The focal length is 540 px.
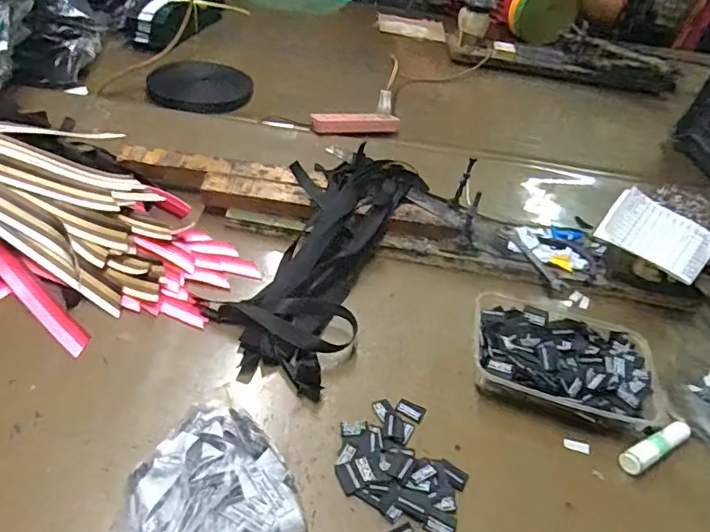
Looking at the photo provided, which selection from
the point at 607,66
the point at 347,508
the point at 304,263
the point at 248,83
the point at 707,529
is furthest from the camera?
the point at 607,66

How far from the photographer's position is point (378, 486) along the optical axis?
42.6 cm

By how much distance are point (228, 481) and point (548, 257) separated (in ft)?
1.58

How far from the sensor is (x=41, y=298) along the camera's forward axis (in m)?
0.50

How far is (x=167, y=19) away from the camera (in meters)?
1.02

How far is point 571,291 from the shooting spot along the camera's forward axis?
2.139 feet

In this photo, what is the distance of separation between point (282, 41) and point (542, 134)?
0.68 metres

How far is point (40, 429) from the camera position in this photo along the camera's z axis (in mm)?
416

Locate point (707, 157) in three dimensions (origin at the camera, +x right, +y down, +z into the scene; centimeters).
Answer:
(60.5, -18.7, 97.8)

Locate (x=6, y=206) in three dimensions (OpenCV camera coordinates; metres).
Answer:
(-0.347, -0.060, 0.512)

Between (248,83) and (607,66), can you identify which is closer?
(248,83)

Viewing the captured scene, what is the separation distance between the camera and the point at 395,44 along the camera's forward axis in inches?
53.01

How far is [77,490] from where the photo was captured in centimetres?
39.0

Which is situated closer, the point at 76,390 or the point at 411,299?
the point at 76,390

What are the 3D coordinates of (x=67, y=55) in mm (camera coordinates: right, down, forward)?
(-459, -337, 828)

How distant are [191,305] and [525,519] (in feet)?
1.16

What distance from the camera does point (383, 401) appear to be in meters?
0.49

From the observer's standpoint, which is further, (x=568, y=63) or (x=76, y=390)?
(x=568, y=63)

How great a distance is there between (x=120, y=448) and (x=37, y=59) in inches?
27.34

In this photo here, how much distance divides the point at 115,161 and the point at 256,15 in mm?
779

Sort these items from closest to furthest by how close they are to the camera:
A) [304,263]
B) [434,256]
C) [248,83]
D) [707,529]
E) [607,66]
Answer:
[707,529] < [304,263] < [434,256] < [248,83] < [607,66]

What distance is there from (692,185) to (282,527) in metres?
0.98

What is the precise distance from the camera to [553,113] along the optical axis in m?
1.35
